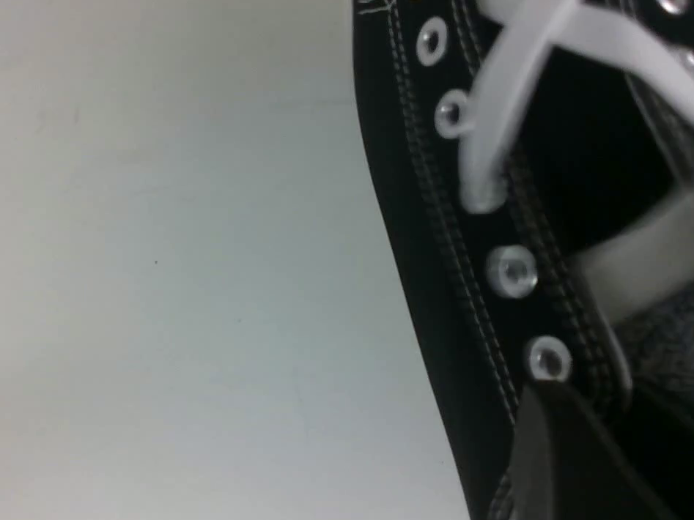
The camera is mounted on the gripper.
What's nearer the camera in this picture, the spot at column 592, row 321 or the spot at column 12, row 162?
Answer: The spot at column 592, row 321
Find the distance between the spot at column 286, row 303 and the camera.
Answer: 22.2 cm
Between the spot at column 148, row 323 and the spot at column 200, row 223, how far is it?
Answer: 4.0 cm
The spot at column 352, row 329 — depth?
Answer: 21.7 cm
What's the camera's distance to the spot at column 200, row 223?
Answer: 23.0 cm
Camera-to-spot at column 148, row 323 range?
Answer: 23.4 cm
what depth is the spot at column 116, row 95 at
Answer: 23.8 cm
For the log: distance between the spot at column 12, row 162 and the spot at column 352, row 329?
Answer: 14.3 cm
